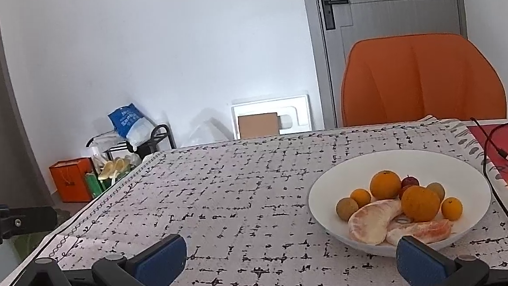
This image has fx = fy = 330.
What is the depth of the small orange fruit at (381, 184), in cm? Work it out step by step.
Actual size ≈ 3.6 cm
Edges: (369, 186), (401, 183)
Size in the image = √((401 − 369)² + (186 − 183)²) = 32 px
Depth = focal length × actual size / size in the image = 330 × 3.6 / 32 = 37.1 cm
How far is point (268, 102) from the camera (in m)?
1.79
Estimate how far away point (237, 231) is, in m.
0.37
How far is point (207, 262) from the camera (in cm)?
32.2
